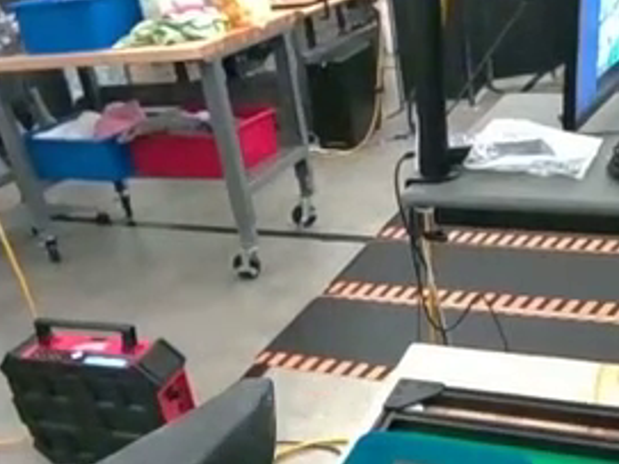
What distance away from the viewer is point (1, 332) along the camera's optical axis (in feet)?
10.990

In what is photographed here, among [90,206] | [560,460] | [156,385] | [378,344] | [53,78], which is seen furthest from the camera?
[90,206]

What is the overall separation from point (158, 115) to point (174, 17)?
0.609 meters

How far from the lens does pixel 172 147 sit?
354.2 centimetres

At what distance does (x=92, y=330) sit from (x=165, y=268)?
1.402 m

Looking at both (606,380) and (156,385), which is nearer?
(606,380)

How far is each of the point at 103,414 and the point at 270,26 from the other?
194.5 centimetres

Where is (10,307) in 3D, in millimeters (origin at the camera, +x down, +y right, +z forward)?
(355, -1355, 3591)

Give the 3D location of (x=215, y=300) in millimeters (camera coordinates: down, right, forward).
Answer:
(300, -389, 3264)

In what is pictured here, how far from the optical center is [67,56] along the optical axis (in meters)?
3.320

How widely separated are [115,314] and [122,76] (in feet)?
4.936

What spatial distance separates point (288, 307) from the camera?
3090 mm

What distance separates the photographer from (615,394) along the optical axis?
82.9 centimetres

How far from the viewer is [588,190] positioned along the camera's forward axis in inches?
42.15

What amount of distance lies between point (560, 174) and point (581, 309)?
1655 millimetres

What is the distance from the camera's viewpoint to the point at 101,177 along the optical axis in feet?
12.318

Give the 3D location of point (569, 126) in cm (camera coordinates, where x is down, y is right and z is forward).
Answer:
(-15.3, 37.9, 104.4)

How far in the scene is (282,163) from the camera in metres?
3.690

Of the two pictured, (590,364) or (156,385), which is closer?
(590,364)

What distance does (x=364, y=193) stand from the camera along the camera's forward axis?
4.210m

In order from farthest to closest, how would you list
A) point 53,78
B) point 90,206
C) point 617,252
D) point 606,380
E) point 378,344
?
point 90,206, point 53,78, point 617,252, point 378,344, point 606,380

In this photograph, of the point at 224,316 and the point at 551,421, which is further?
the point at 224,316

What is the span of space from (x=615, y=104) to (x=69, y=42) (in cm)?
256.3
